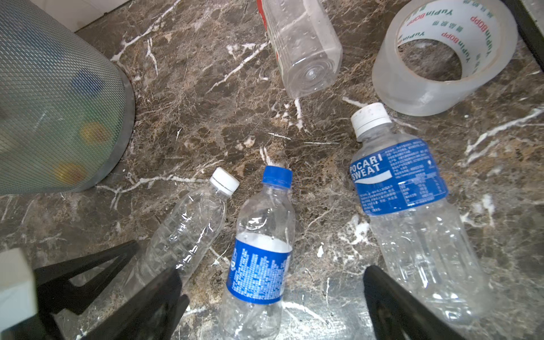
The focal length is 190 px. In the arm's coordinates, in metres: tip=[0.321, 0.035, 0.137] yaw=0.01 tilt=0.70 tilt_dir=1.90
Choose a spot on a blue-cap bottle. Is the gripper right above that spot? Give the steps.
Blue-cap bottle: pixel (262, 235)
Going straight down, the gripper lands at: (293, 244)
Offset right in the picture ≈ -0.025 m
Offset up in the picture ≈ 0.009 m
Picture right, in the arm's axes = (cos(yaw), sin(yaw)) = (cos(0.01), sin(0.01)) = (1.000, 0.010)
Picture up, in the arm's axes = (-sin(yaw), cos(yaw)) = (-0.010, 1.000)
Move = offset right × picture right + offset up × picture up = -0.025 × (1.000, 0.010) + 0.009 × (-0.010, 1.000) = (-0.025, 0.009) m
Target = tip + move = (0.321, 0.035) + (-0.025, 0.009) = (0.296, 0.044) m
Length of the move = √((-0.025)² + 0.009²) = 0.027 m
Lined up (within 0.02 m)? 0.027 ≥ 0.02, so no
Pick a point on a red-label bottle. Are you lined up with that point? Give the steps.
Red-label bottle: pixel (303, 44)
Going straight down, the gripper lands at: (293, 244)
Offset right in the picture ≈ 0.018 m
Offset up in the picture ≈ 0.175 m
Picture right, in the arm's axes = (cos(yaw), sin(yaw)) = (cos(0.01), sin(0.01)) = (1.000, 0.010)
Picture up, in the arm's axes = (-sin(yaw), cos(yaw)) = (-0.010, 1.000)
Move = offset right × picture right + offset up × picture up = 0.018 × (1.000, 0.010) + 0.175 × (-0.010, 1.000) = (0.016, 0.175) m
Target = tip + move = (0.321, 0.035) + (0.016, 0.175) = (0.337, 0.210) m
Length of the move = √(0.016² + 0.175²) = 0.176 m
Lined up (within 0.02 m)? 0.176 ≥ 0.02, so no
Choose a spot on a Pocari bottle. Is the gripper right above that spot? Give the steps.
Pocari bottle: pixel (412, 220)
Going straight down, the gripper lands at: (293, 244)
Offset right in the picture ≈ 0.091 m
Offset up in the picture ≈ 0.022 m
Picture right, in the arm's axes = (cos(yaw), sin(yaw)) = (cos(0.01), sin(0.01)) = (1.000, 0.010)
Picture up, in the arm's axes = (-sin(yaw), cos(yaw)) = (-0.010, 1.000)
Move = offset right × picture right + offset up × picture up = 0.091 × (1.000, 0.010) + 0.022 × (-0.010, 1.000) = (0.091, 0.023) m
Target = tip + move = (0.321, 0.035) + (0.091, 0.023) = (0.412, 0.058) m
Length of the move = √(0.091² + 0.023²) = 0.094 m
Lined up (within 0.02 m)? 0.094 ≥ 0.02, so no
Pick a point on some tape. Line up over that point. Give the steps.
Tape: pixel (412, 97)
Going straight down, the gripper lands at: (293, 244)
Offset right in the picture ≈ 0.115 m
Offset up in the picture ≈ 0.126 m
Picture right, in the arm's axes = (cos(yaw), sin(yaw)) = (cos(0.01), sin(0.01)) = (1.000, 0.010)
Picture up, in the arm's axes = (-sin(yaw), cos(yaw)) = (-0.010, 1.000)
Move = offset right × picture right + offset up × picture up = 0.115 × (1.000, 0.010) + 0.126 × (-0.010, 1.000) = (0.114, 0.127) m
Target = tip + move = (0.321, 0.035) + (0.114, 0.127) = (0.435, 0.162) m
Length of the move = √(0.114² + 0.127²) = 0.171 m
Lined up to begin with (within 0.02 m)? 0.171 ≥ 0.02, so no
